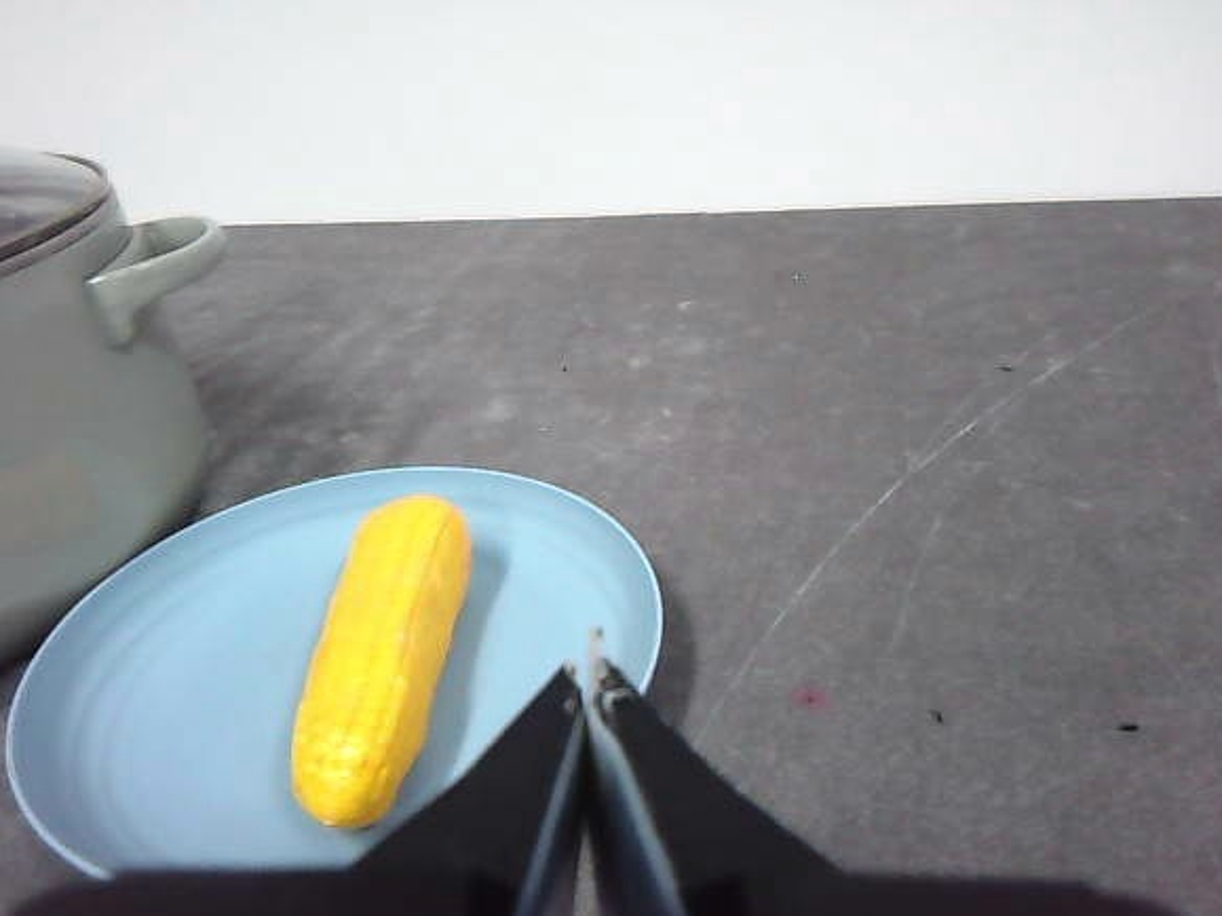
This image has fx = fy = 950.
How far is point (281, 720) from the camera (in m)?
0.299
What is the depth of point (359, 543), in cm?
32.4
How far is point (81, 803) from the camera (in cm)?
26.8
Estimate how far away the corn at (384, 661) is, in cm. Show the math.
True size ≈ 3.7 cm
Opposite edges: (317, 642), (437, 676)
Size in the image = √((437 − 317)² + (676 − 642)²) = 125 px
Depth = focal length × true size / size in the image = 950 × 3.7 / 125 = 28.1 cm
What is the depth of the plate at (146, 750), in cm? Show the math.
True size ≈ 19.8 cm
Opposite edges: (37, 831), (589, 505)
Size in the image = √((589 − 37)² + (831 − 505)²) = 641 px
Depth = focal length × true size / size in the image = 950 × 19.8 / 641 = 29.3 cm
